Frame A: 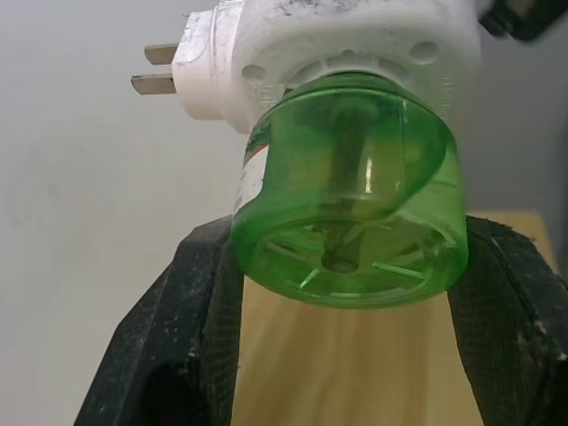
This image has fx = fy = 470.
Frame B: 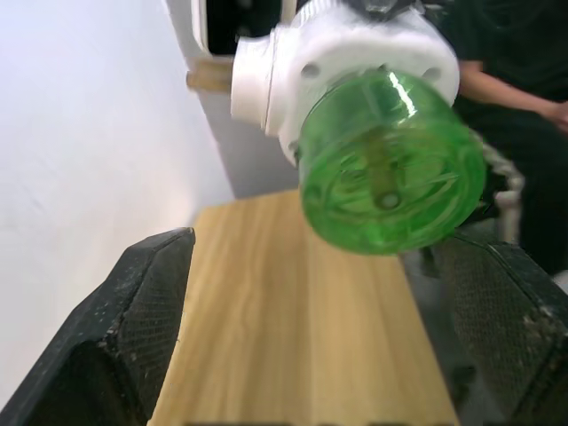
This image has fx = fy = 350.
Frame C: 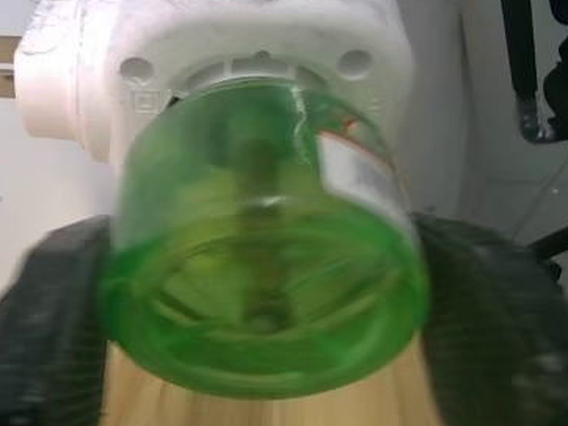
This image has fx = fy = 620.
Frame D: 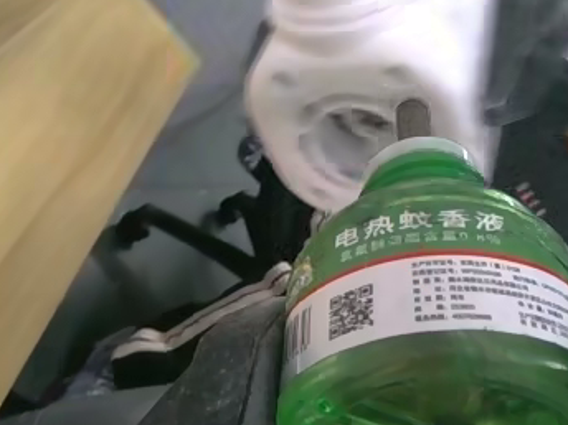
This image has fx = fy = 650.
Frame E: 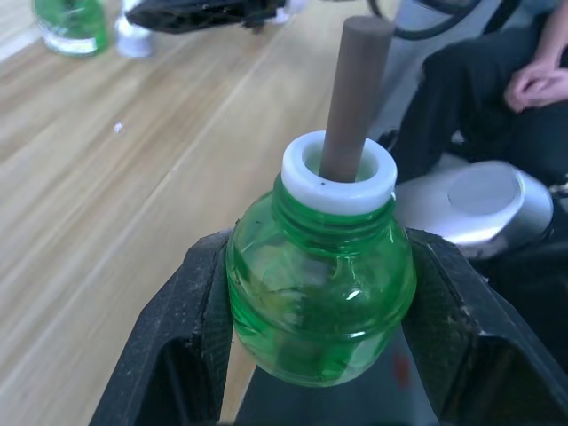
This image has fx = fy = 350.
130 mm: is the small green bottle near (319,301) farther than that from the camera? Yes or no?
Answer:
no
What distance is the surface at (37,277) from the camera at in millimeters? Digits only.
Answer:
181
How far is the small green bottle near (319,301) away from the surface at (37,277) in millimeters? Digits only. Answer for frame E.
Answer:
177
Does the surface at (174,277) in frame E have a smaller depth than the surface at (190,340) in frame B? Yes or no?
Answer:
yes
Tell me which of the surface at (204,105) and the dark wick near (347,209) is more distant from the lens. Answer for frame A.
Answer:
surface at (204,105)
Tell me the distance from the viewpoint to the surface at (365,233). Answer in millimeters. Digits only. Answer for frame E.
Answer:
65
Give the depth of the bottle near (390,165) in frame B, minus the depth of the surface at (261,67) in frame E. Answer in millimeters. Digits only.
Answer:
-233
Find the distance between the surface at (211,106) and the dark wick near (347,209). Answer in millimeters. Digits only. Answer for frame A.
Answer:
54
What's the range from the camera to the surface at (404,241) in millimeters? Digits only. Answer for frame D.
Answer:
76
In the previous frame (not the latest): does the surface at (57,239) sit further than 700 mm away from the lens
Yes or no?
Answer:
no
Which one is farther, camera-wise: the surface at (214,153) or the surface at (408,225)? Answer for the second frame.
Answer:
surface at (214,153)
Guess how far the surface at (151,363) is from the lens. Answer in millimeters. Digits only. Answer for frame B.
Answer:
69
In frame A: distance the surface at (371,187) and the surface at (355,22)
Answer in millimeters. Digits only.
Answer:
33
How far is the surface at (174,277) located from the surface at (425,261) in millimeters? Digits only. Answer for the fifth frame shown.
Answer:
53
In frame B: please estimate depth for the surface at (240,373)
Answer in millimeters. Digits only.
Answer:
312
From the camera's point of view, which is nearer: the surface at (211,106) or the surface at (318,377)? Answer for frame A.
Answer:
surface at (211,106)
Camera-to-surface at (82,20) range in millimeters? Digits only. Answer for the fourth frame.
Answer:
489
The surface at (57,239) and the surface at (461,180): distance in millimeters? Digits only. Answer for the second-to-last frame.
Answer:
319
